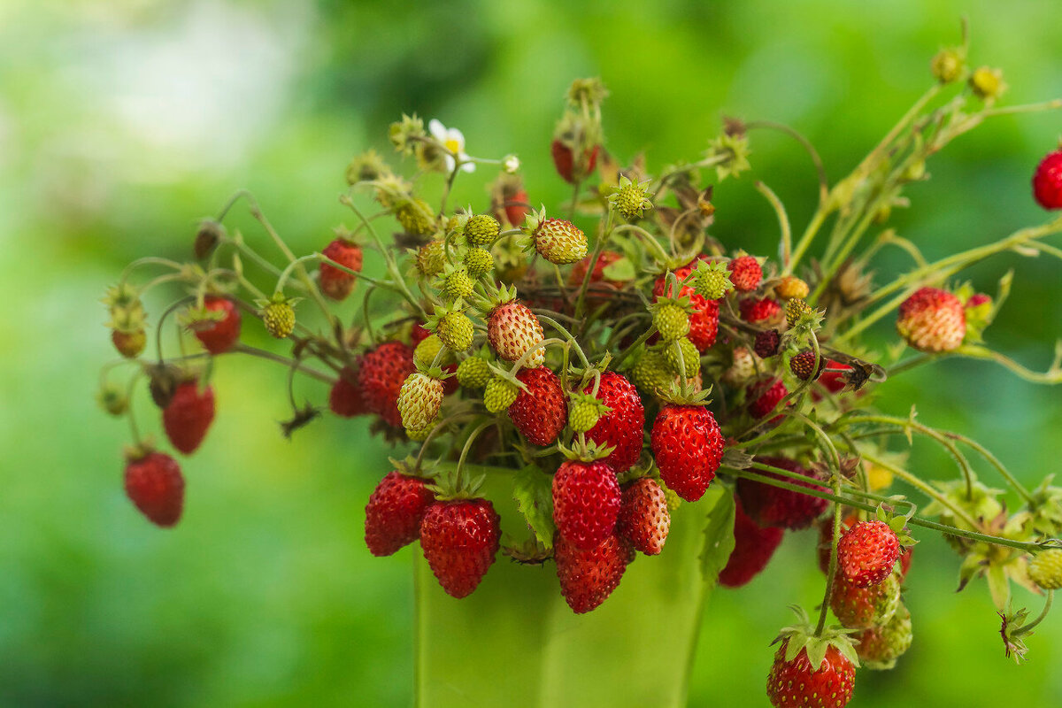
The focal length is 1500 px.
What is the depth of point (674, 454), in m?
0.245
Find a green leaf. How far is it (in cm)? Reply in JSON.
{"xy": [535, 502], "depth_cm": 25.5}
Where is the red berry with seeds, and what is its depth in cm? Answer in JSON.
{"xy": [686, 448], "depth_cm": 24.5}
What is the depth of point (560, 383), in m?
0.248
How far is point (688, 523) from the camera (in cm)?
29.0
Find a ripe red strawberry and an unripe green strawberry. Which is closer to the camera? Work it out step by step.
Ripe red strawberry: at (618, 421), depth: about 24.4 cm
Unripe green strawberry: at (886, 642), depth: about 27.7 cm
Compare the depths: 24.4 < 27.7
Answer: ripe red strawberry
